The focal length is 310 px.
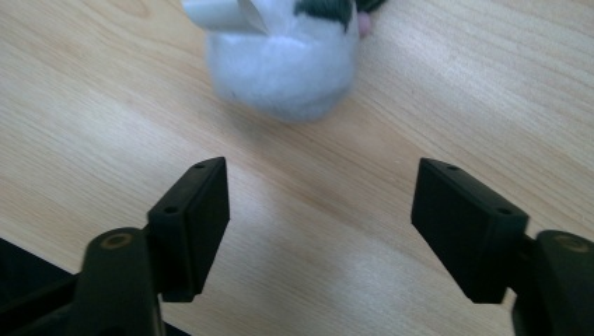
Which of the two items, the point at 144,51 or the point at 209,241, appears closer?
the point at 209,241

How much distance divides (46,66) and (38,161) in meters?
0.046

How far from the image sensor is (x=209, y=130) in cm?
14.4

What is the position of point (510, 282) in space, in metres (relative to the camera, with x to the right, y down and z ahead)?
(0.051, 0.027, 0.071)

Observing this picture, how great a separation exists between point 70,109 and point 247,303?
0.128m

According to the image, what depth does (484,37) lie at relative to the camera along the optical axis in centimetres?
13.4

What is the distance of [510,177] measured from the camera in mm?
142

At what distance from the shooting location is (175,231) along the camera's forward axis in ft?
0.222

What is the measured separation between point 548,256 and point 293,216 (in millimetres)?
102

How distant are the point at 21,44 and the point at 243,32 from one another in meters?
0.128

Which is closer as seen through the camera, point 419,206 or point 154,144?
point 419,206

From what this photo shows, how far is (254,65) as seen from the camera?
0.090 metres

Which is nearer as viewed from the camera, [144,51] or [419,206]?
[419,206]

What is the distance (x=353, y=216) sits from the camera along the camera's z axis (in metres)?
0.147

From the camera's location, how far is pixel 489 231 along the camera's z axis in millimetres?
68

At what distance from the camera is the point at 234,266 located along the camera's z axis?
152 millimetres

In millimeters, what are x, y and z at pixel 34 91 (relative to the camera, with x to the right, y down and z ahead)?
(-125, -36, 144)

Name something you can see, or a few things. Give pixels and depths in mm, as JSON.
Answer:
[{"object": "white tag", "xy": [224, 14], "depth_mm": 79}, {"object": "plush toy", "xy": [287, 63], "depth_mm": 90}]
